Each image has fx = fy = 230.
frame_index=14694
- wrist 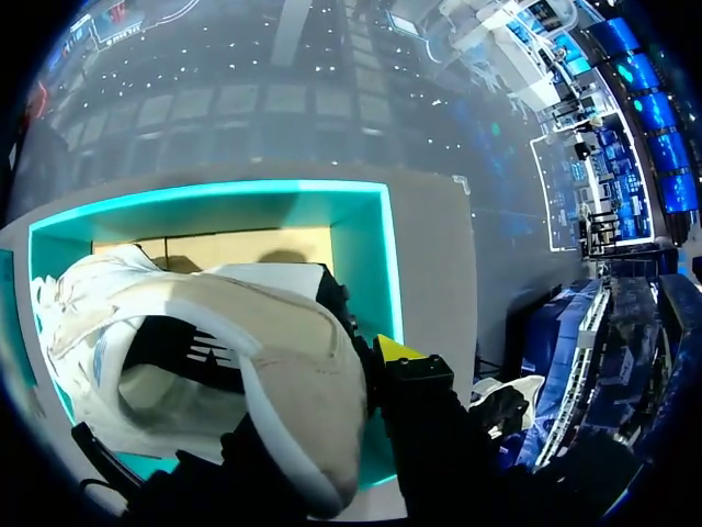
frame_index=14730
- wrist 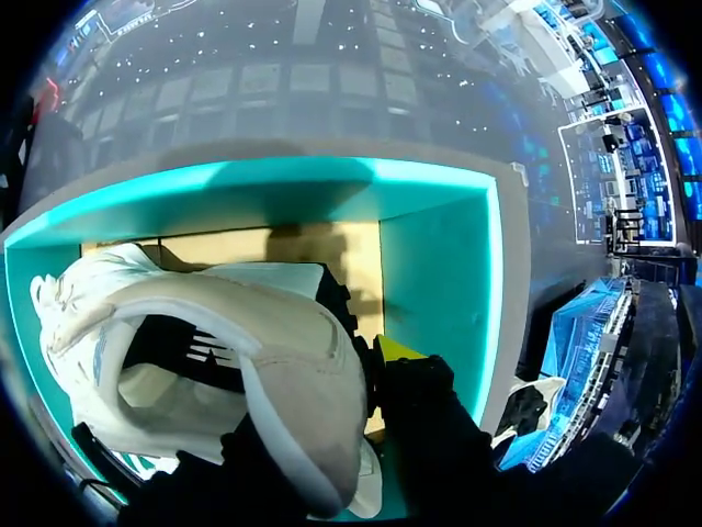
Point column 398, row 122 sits 23 cm from the camera.
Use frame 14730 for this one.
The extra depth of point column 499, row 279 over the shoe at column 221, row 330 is 3 cm.
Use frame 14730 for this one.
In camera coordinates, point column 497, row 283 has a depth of 10 cm.
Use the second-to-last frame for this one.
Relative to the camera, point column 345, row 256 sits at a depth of 25 cm.
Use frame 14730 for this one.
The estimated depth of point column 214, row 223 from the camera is 14 cm.
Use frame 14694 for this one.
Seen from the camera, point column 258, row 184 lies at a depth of 14 cm.
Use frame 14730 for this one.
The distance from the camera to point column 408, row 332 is 18 cm.
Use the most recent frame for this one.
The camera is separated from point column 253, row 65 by 18 cm.
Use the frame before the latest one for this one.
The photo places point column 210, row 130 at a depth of 24 cm.
